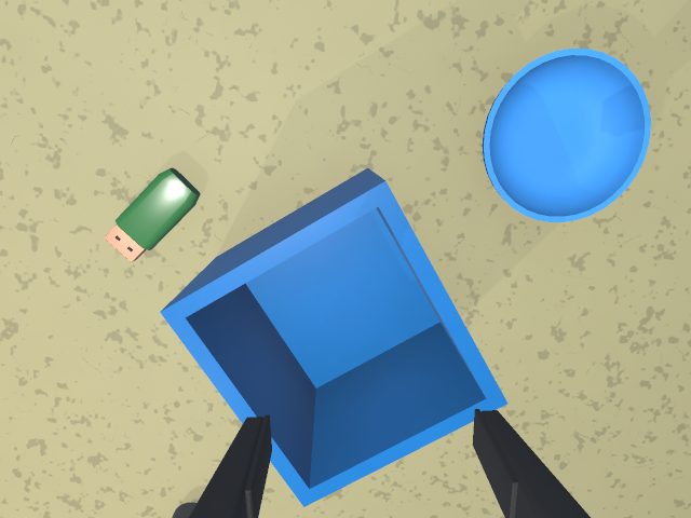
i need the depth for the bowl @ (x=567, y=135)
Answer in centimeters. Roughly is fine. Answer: 24 centimetres.
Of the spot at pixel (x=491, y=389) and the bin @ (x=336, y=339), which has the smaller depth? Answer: I'd say the spot at pixel (x=491, y=389).
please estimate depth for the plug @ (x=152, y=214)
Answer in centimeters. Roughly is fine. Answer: Around 23 centimetres.
